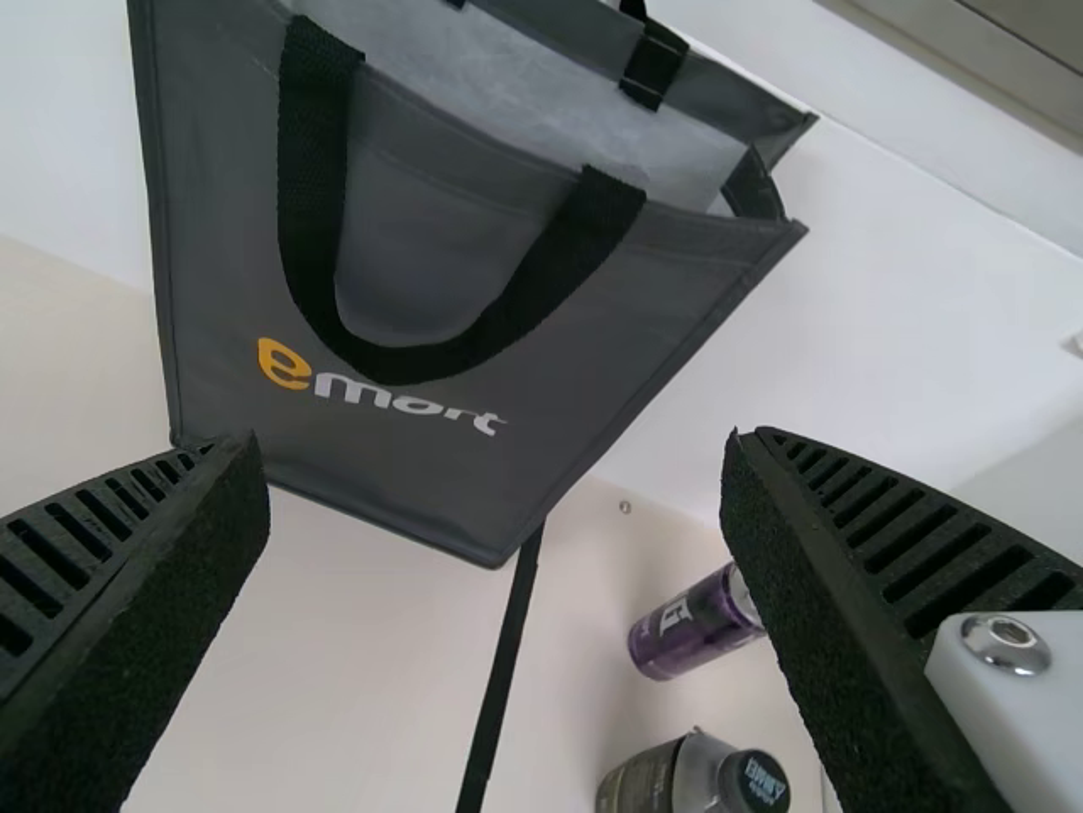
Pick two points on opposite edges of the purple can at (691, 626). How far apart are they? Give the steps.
True size ≈ 5.4 cm
Opposite edges: (677, 597), (708, 660)
Size in the image = √((708 − 677)² + (660 − 597)²) = 70 px
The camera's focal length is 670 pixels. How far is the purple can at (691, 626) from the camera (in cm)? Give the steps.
Depth = focal length × true size / size in the image = 670 × 5.4 / 70 = 51.7 cm
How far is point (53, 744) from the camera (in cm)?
6.0
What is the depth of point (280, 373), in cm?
39.9
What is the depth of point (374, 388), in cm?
39.2
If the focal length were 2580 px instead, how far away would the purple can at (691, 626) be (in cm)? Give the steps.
Depth = focal length × true size / size in the image = 2580 × 5.4 / 70 = 199.0 cm
